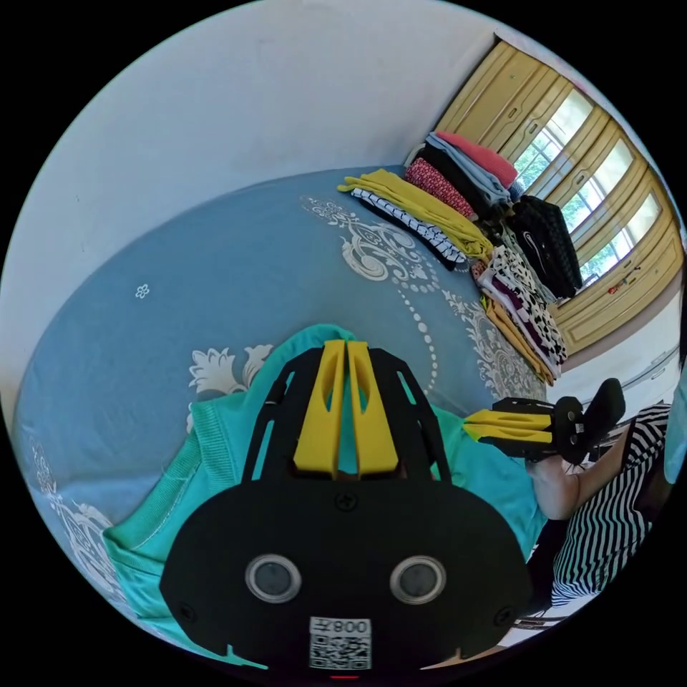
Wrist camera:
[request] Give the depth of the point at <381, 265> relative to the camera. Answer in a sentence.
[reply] In this image, the depth of the point at <381, 265> is roughly 16.3 in.
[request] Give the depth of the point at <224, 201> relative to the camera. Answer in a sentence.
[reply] In this image, the depth of the point at <224, 201> is roughly 13.2 in.
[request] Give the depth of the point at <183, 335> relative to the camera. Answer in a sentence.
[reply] In this image, the depth of the point at <183, 335> is roughly 8.3 in.
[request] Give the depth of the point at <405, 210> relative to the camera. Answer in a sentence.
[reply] In this image, the depth of the point at <405, 210> is roughly 19.3 in.
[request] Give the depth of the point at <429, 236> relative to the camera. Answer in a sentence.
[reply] In this image, the depth of the point at <429, 236> is roughly 20.1 in.
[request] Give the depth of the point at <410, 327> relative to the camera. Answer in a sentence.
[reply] In this image, the depth of the point at <410, 327> is roughly 14.4 in.
